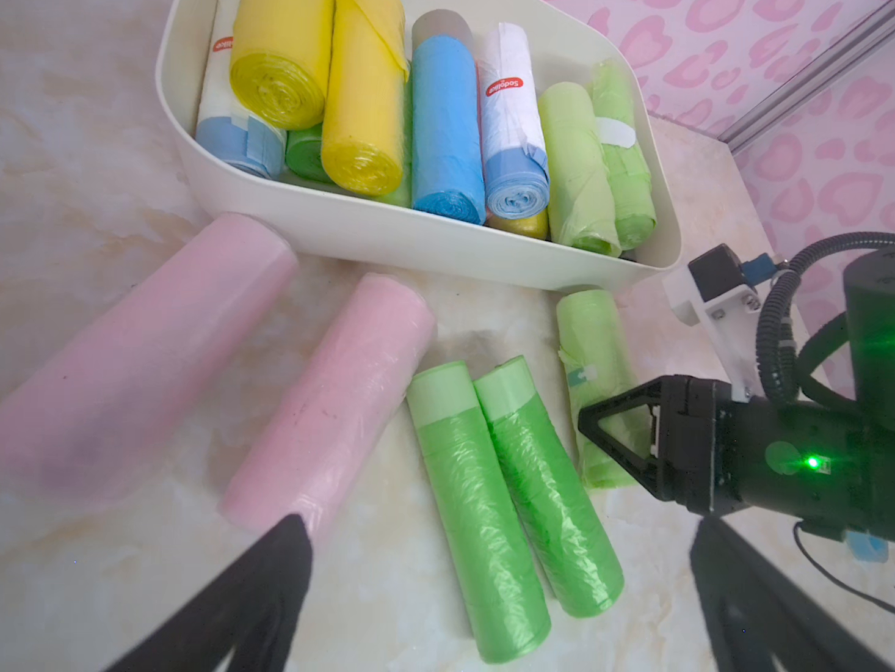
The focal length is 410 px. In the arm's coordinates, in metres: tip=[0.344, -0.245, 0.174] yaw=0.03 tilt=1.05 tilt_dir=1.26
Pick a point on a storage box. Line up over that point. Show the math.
Storage box: pixel (332, 225)
Going straight down, the gripper lands at: (347, 535)
Error right in the picture ≈ -0.044 m
Error up in the picture ≈ 0.140 m
Picture right, in the arm's axes = (cos(yaw), sin(yaw)) = (cos(0.03), sin(0.03)) = (1.000, 0.030)
Picture up, in the arm's axes = (-sin(yaw), cos(yaw)) = (-0.030, 1.000)
Move = error right · picture right + error up · picture up = -0.044 · (1.000, 0.030) + 0.140 · (-0.030, 1.000) = (-0.048, 0.139) m
Goal = tip + move = (0.344, -0.245) + (-0.048, 0.139) = (0.296, -0.106) m
Distance to move = √((-0.048)² + 0.139²) = 0.147 m
Lined up before the move (within 0.02 m)? 0.147 ≥ 0.02, so no
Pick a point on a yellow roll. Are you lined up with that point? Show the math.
Yellow roll: pixel (279, 72)
Going straight down, the gripper lands at: (347, 535)
Error right in the picture ≈ -0.085 m
Error up in the picture ≈ 0.197 m
Picture right, in the arm's axes = (cos(yaw), sin(yaw)) = (cos(0.03), sin(0.03)) = (1.000, 0.030)
Picture up, in the arm's axes = (-sin(yaw), cos(yaw)) = (-0.030, 1.000)
Move = error right · picture right + error up · picture up = -0.085 · (1.000, 0.030) + 0.197 · (-0.030, 1.000) = (-0.091, 0.194) m
Goal = tip + move = (0.344, -0.245) + (-0.091, 0.194) = (0.253, -0.051) m
Distance to move = √((-0.091)² + 0.194²) = 0.214 m
Lined up (within 0.02 m)? 0.214 ≥ 0.02, so no
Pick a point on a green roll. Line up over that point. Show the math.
Green roll: pixel (503, 594)
Going straight down, the gripper lands at: (347, 535)
Error right in the picture ≈ 0.073 m
Error up in the picture ≈ -0.024 m
Picture right, in the arm's axes = (cos(yaw), sin(yaw)) = (cos(0.03), sin(0.03)) = (1.000, 0.030)
Picture up, in the arm's axes = (-sin(yaw), cos(yaw)) = (-0.030, 1.000)
Move = error right · picture right + error up · picture up = 0.073 · (1.000, 0.030) + (-0.024) · (-0.030, 1.000) = (0.074, -0.022) m
Goal = tip + move = (0.344, -0.245) + (0.074, -0.022) = (0.418, -0.267) m
Distance to move = √(0.074² + (-0.022)²) = 0.077 m
Lined up before the move (within 0.02 m)? 0.077 ≥ 0.02, so no
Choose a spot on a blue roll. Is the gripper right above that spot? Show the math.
Blue roll: pixel (446, 135)
Going straight down, the gripper lands at: (347, 535)
Error right in the picture ≈ 0.005 m
Error up in the picture ≈ 0.200 m
Picture right, in the arm's axes = (cos(yaw), sin(yaw)) = (cos(0.03), sin(0.03)) = (1.000, 0.030)
Picture up, in the arm's axes = (-sin(yaw), cos(yaw)) = (-0.030, 1.000)
Move = error right · picture right + error up · picture up = 0.005 · (1.000, 0.030) + 0.200 · (-0.030, 1.000) = (-0.001, 0.200) m
Goal = tip + move = (0.344, -0.245) + (-0.001, 0.200) = (0.343, -0.045) m
Distance to move = √((-0.001)² + 0.200²) = 0.200 m
Lined up (within 0.02 m)? 0.200 ≥ 0.02, so no
